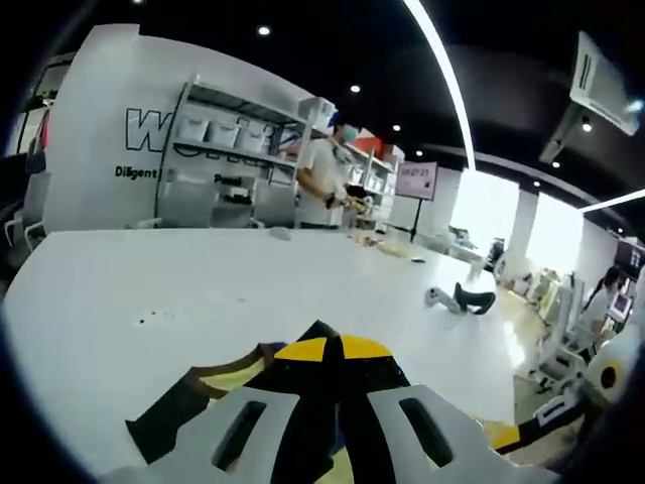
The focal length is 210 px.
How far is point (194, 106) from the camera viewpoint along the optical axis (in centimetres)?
172.0

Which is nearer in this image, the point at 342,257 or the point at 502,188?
the point at 342,257

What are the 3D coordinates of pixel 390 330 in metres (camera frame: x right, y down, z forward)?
(0.143, 0.201, 0.443)

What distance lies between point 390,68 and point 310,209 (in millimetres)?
2440

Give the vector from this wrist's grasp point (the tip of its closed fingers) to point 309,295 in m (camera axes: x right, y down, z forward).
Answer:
(-0.042, 0.087, 0.407)

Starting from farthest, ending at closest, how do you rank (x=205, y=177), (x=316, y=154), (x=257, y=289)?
(x=205, y=177)
(x=316, y=154)
(x=257, y=289)

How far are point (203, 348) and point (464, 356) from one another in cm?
51.9

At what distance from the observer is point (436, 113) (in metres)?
3.021

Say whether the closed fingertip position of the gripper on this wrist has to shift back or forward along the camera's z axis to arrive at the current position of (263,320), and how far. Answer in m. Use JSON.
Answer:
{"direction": "forward", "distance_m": 0.260}

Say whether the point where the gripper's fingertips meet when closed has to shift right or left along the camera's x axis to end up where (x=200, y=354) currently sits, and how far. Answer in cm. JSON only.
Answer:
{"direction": "left", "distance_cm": 18.9}

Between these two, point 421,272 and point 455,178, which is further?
point 455,178

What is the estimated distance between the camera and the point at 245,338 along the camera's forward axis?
320 millimetres

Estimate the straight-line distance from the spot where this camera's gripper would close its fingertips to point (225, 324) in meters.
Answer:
0.298

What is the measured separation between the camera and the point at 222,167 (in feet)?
7.647

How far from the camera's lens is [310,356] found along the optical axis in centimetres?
8.2

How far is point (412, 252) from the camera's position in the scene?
4.569 ft

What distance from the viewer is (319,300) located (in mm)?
516

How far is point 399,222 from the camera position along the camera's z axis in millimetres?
4723

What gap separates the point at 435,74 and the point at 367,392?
3293 millimetres

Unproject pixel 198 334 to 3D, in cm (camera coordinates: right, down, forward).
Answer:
(-21.6, 15.4, 28.6)

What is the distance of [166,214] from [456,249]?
3530 mm

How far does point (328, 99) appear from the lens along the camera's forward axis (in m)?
3.227

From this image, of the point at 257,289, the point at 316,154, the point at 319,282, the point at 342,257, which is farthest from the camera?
the point at 316,154

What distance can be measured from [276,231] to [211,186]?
1.101 m

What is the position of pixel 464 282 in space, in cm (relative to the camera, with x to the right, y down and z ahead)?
(71.3, 21.5, 94.0)

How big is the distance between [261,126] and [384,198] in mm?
3197

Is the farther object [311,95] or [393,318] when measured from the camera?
[311,95]
